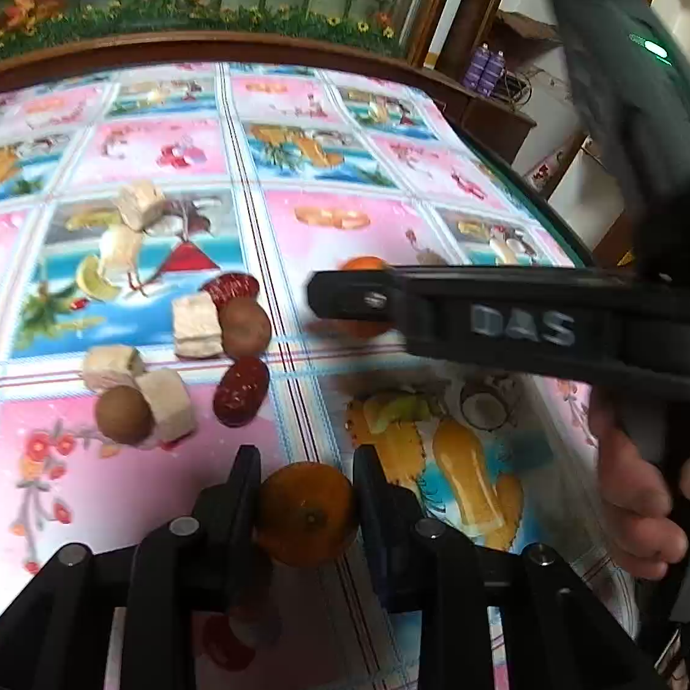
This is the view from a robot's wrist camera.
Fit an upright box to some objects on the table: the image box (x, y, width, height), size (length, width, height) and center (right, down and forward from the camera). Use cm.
brown round longan: [94, 385, 61, 60]; [2.0, 1.7, 2.0]; [-7.8, 2.7, 11.6] cm
beige cube: [136, 369, 61, 74]; [2.4, 1.5, 2.3]; [-6.3, 2.3, 12.3] cm
beige cube: [172, 291, 50, 67]; [2.2, 1.9, 2.4]; [-6.1, -0.6, 14.6] cm
brown round longan: [219, 297, 54, 63]; [2.2, 1.9, 2.2]; [-4.2, -0.4, 15.3] cm

